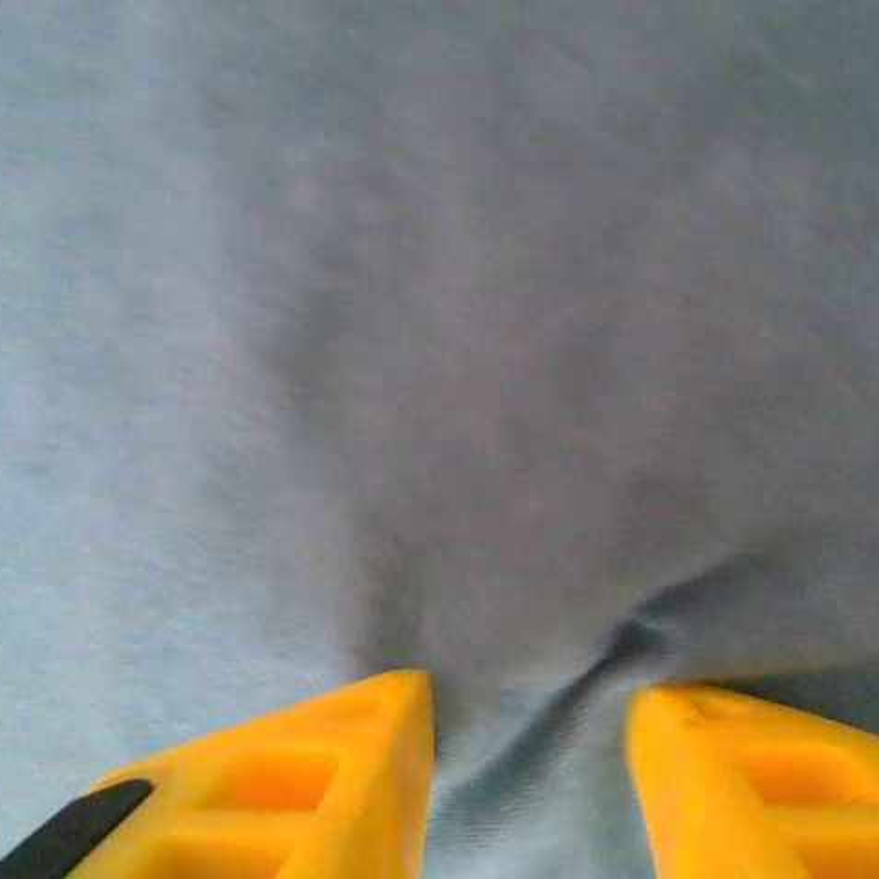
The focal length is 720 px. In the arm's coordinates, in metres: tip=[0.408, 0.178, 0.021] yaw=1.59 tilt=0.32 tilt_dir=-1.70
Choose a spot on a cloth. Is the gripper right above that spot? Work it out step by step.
Cloth: pixel (555, 356)
Where the gripper would land: (539, 702)
Error right in the image ≈ 0.002 m
Error up in the image ≈ 0.047 m
Image right, in the arm's axes = (cos(yaw), sin(yaw)) = (cos(1.59), sin(1.59)) = (-0.019, 1.000)
Image up, in the arm's axes = (-sin(yaw), cos(yaw)) = (-1.000, -0.019)
Move = error right × image right + error up × image up = 0.002 × (-0.019, 1.000) + 0.047 × (-1.000, -0.019) = (-0.047, 0.001) m
New position = tip + move = (0.408, 0.178) + (-0.047, 0.001) = (0.361, 0.179) m
Length of the move = √((-0.047)² + 0.001²) = 0.047 m
Lined up (within 0.02 m)? 0.047 ≥ 0.02, so no
